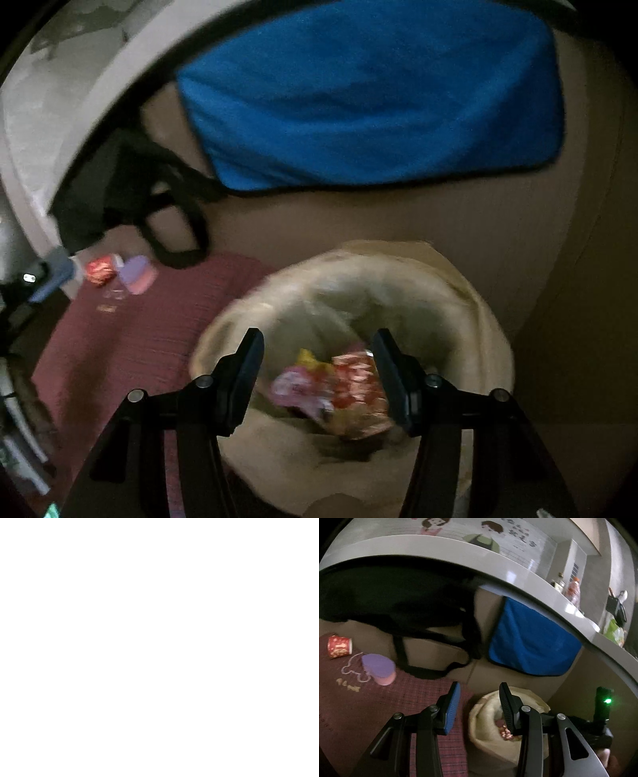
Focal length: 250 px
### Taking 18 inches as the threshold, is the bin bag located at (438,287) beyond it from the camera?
Nope

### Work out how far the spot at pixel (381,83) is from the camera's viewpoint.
5.5 inches

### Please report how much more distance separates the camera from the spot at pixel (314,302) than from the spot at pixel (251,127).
2.8 inches

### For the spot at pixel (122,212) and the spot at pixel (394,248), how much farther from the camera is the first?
2.2 inches

